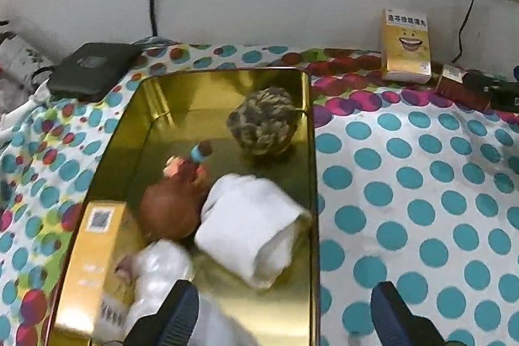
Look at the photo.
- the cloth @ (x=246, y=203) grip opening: 63 millimeters
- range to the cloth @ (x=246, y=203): 185 millimeters
